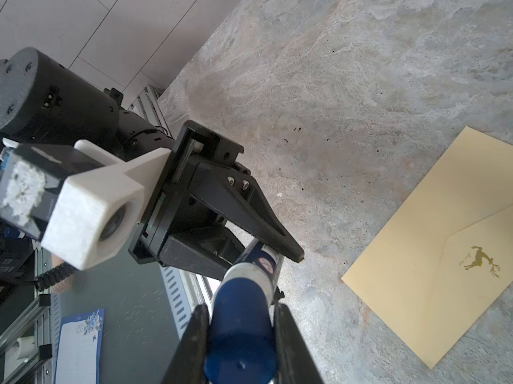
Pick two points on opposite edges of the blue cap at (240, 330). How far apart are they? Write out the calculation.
Physical span ≈ 2.0 cm
Edge pixels: (209, 330), (272, 330)
Span in pixels = 272 − 209 = 63 px
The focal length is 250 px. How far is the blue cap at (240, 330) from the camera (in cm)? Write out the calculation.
Depth = focal length × physical span / span in pixels = 250 × 2.0 / 63 = 7.9 cm
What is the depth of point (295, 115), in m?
0.419
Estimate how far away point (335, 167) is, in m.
0.360
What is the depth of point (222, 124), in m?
0.505
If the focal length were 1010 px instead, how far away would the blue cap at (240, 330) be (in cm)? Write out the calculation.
Depth = focal length × physical span / span in pixels = 1010 × 2.0 / 63 = 32.1 cm
